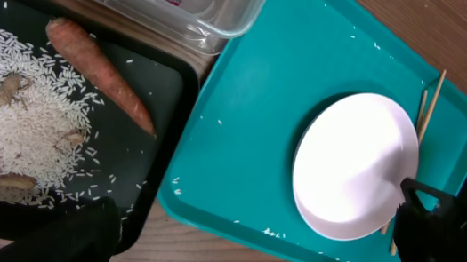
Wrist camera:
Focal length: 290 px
Operator: How far would the fingers have to move in a straight line to touch the black tray at (x=159, y=74)?
Robot: 8.6 inches.
Operator: Does the carrot at (x=74, y=43) lie on the left-hand or right-hand side of the gripper?
Robot: Left.
Operator: gripper cam: up or down to line up with the carrot at (x=74, y=43)?
Robot: Up.
Operator: Along the gripper's axis, how far is the carrot at (x=74, y=43) ahead of the jaws?
Robot: 6.4 inches.
